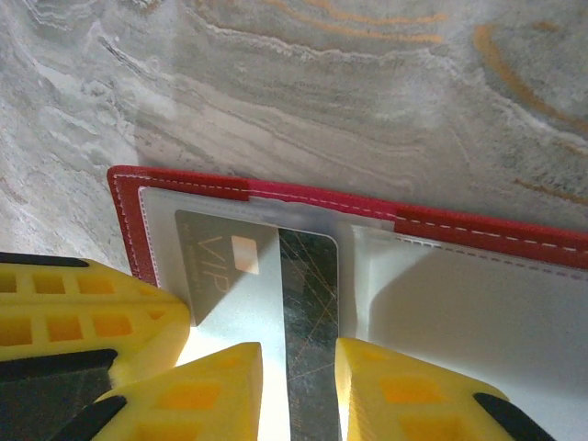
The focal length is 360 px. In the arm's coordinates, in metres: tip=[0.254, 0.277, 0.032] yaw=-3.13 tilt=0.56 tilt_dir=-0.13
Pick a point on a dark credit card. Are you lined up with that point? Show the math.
Dark credit card: at (308, 303)
Going straight down, the gripper lands at: (318, 333)
Error right in the picture ≈ -0.003 m
Error up in the picture ≈ 0.009 m
Picture right, in the arm's axes = (cos(yaw), sin(yaw)) = (cos(-3.13), sin(-3.13)) = (-1.000, -0.012)
Picture up, in the arm's axes = (-sin(yaw), cos(yaw)) = (0.012, -1.000)
Move = error right × picture right + error up × picture up = -0.003 × (-1.000, -0.012) + 0.009 × (0.012, -1.000) = (0.003, -0.009) m
New position = tip + move = (0.254, 0.277) + (0.003, -0.009) = (0.257, 0.268) m
Length of the move = √(0.003² + (-0.009)²) = 0.009 m
Lined up (within 0.02 m)? 0.009 < 0.02, so yes
